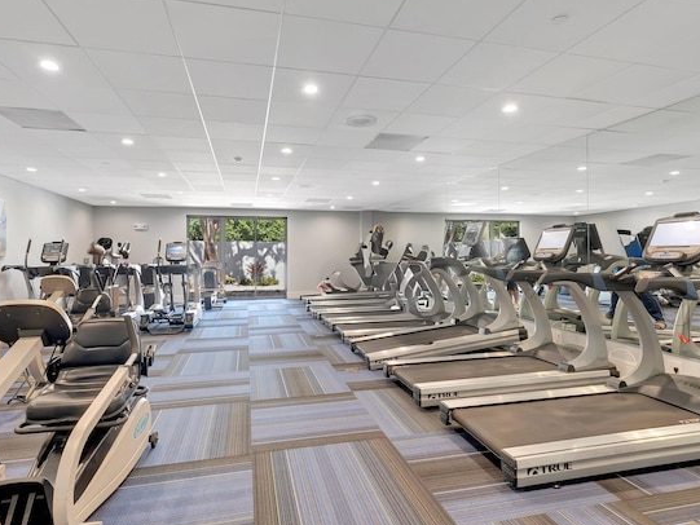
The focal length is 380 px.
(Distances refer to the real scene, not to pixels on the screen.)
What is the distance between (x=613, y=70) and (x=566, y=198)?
3514mm

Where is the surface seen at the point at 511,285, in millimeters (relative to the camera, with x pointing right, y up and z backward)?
(1981, -275, -4798)

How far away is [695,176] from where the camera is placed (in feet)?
14.1

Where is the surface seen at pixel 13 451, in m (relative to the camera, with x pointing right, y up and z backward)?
(-2.23, -1.25, -2.49)

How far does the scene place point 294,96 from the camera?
329 cm

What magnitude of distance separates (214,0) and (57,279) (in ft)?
7.78

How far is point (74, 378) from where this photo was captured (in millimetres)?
2243

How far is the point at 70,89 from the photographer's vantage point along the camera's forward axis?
3.06 meters

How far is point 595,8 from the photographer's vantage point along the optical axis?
7.16 ft

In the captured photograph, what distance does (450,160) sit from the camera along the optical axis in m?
5.65

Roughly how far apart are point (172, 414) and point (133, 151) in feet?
11.5

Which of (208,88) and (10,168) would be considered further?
(10,168)

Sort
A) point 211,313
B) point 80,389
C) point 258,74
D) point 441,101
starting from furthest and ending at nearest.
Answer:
point 211,313
point 441,101
point 258,74
point 80,389

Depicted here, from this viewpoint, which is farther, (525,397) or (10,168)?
(10,168)

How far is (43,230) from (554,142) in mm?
8972

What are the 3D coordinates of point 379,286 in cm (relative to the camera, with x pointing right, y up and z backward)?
(78, -63, -1027)

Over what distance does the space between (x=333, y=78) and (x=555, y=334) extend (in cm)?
392

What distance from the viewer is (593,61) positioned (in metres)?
2.79

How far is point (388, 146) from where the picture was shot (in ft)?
16.1

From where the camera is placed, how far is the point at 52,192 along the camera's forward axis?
7.63m

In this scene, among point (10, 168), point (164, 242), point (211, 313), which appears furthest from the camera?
point (164, 242)

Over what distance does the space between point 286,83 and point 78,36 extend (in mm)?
1382
